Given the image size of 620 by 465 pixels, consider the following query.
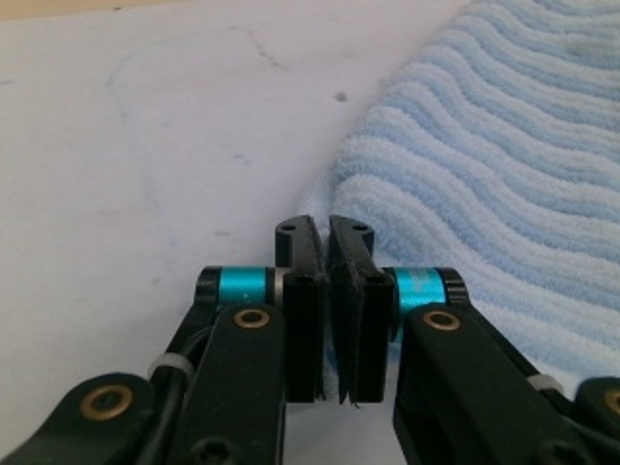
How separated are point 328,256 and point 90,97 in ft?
0.430

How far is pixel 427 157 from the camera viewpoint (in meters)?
0.158

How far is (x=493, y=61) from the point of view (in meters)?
0.208

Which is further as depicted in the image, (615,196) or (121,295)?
(615,196)

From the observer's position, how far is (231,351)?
0.204 feet

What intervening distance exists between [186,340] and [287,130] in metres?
0.120

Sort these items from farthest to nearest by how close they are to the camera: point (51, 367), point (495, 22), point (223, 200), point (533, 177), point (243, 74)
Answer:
point (495, 22)
point (243, 74)
point (533, 177)
point (223, 200)
point (51, 367)

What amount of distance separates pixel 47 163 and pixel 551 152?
196 mm

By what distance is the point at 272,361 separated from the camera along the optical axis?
0.199 feet

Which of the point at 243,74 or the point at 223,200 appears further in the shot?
the point at 243,74

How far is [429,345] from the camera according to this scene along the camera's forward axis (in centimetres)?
6.7

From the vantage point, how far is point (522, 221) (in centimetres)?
15.0

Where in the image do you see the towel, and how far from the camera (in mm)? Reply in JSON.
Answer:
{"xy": [547, 175], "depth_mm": 171}

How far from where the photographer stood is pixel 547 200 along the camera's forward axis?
6.37 inches

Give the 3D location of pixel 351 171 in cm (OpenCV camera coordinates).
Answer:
(1.3, -2.0, 14.1)

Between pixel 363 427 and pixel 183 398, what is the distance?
0.068 meters

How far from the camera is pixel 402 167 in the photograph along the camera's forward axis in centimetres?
14.5

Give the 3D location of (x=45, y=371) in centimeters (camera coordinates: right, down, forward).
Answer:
(-7.1, 3.7, 10.7)
